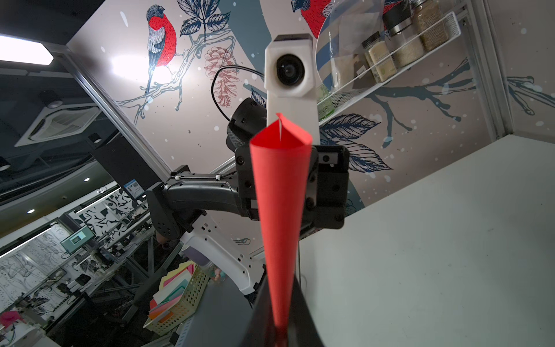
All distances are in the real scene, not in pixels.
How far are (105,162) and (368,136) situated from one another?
3.222 feet

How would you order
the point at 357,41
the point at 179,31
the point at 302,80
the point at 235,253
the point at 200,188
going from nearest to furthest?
the point at 302,80 < the point at 200,188 < the point at 235,253 < the point at 357,41 < the point at 179,31

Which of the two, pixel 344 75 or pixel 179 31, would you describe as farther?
pixel 179 31

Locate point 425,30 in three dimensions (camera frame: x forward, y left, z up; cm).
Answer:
(45.3, -34.1, 30.5)

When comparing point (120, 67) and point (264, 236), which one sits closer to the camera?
point (264, 236)

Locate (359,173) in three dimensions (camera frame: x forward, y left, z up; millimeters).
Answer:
(706, -291, -7)

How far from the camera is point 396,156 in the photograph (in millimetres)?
672

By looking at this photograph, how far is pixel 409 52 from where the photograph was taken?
0.480 meters

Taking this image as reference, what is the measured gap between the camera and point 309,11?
1.823 feet

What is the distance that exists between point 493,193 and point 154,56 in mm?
991

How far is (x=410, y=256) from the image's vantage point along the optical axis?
0.453 metres

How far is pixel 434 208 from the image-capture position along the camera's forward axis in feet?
1.676

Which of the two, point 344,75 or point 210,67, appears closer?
point 344,75

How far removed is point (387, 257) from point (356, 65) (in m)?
0.460

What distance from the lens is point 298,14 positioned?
0.561 meters

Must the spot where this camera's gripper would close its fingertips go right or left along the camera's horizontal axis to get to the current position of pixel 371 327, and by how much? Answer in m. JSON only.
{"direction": "right", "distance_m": 0.185}

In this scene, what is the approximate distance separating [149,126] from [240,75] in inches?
14.59

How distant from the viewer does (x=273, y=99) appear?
6.25 inches

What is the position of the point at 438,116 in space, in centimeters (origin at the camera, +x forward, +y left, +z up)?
(61.9, -50.9, 16.1)

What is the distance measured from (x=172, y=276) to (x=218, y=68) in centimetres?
83.0

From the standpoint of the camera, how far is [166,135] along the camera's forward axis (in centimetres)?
70.4

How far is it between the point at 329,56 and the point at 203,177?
16.14 inches

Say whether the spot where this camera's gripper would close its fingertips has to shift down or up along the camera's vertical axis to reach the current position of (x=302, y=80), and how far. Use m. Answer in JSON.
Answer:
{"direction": "up", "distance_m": 0.115}

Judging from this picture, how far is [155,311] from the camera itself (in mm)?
733

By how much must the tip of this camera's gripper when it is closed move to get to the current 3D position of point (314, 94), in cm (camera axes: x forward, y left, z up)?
(6.0, -2.8, 10.8)

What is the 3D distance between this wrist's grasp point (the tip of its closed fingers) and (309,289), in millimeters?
523

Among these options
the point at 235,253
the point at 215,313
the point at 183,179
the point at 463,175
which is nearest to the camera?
the point at 183,179
